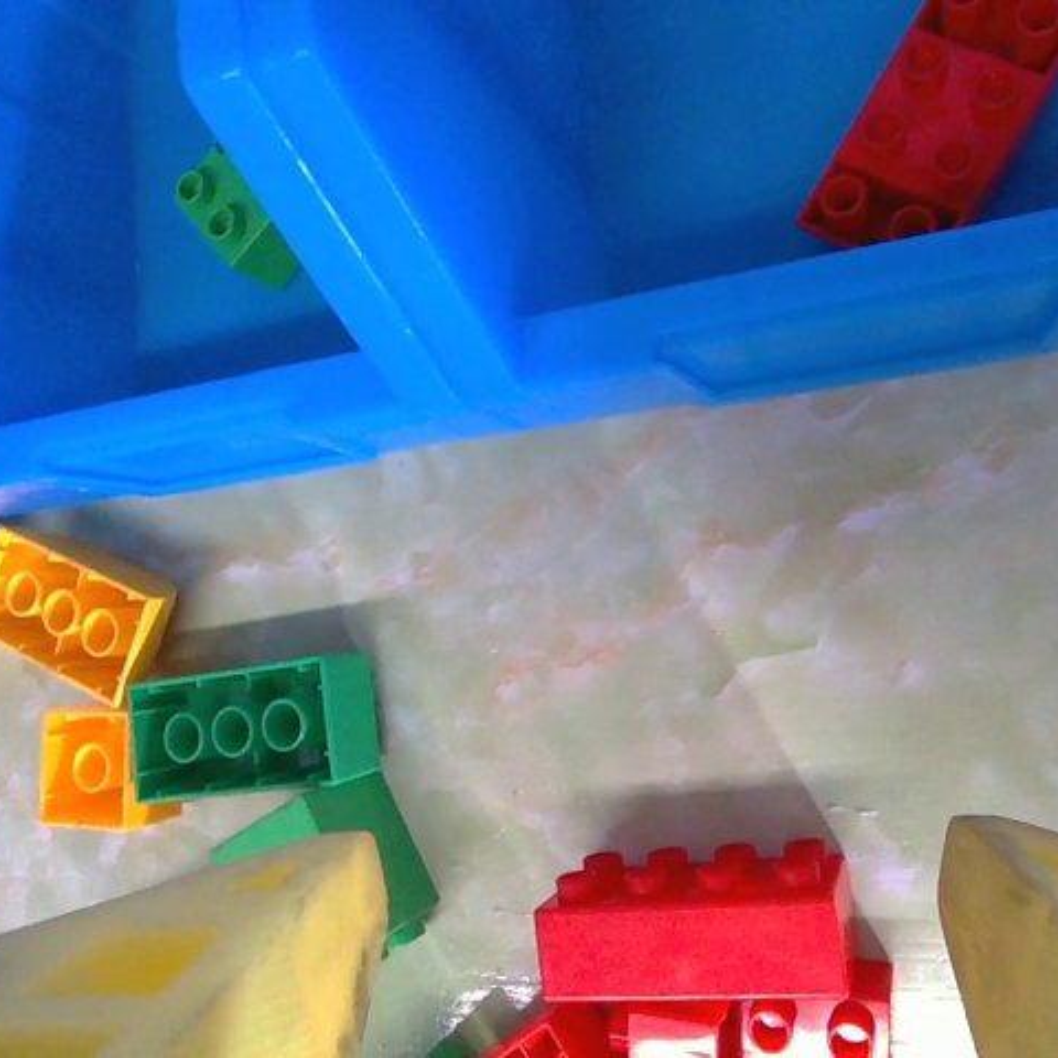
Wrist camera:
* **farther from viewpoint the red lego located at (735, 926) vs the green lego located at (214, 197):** the green lego
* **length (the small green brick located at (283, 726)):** 3 inches
